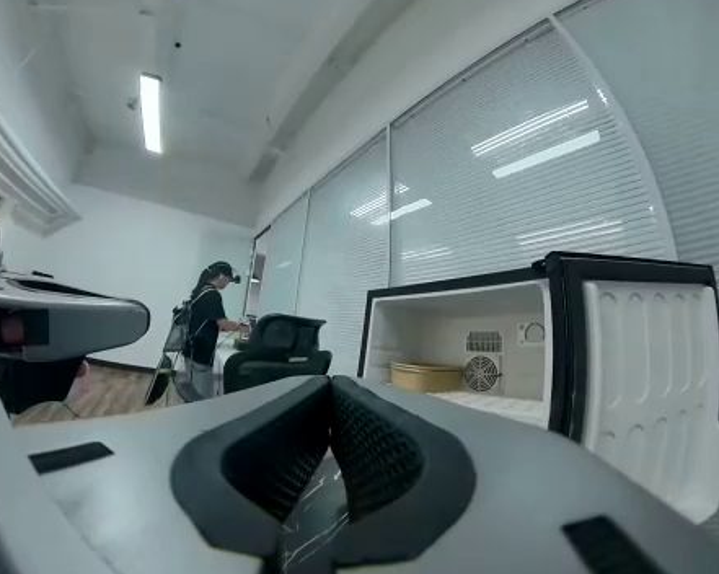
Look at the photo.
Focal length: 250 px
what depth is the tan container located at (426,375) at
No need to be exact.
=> The tan container located at (426,375) sits about 55 centimetres away.
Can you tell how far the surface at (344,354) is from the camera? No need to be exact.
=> I'd say 149 centimetres.
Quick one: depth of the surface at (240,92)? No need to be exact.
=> Approximately 195 centimetres.
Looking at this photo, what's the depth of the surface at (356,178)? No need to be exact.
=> Estimated at 163 centimetres.
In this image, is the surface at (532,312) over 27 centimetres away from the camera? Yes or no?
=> yes
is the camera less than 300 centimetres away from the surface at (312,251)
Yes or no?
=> yes
